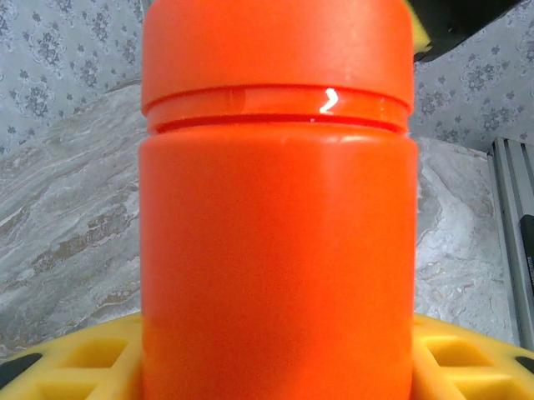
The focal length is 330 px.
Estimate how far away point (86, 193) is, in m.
0.441
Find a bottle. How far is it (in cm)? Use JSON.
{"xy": [275, 250], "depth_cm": 4.6}
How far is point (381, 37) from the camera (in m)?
0.048
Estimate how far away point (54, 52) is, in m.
0.531
